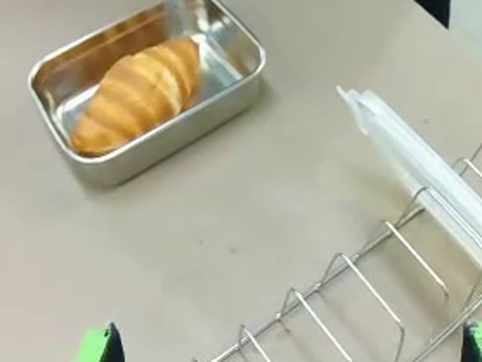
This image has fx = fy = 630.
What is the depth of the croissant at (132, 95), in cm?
55.5
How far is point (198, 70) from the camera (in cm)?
55.8
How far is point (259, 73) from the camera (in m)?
0.516
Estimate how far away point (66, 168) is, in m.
0.527
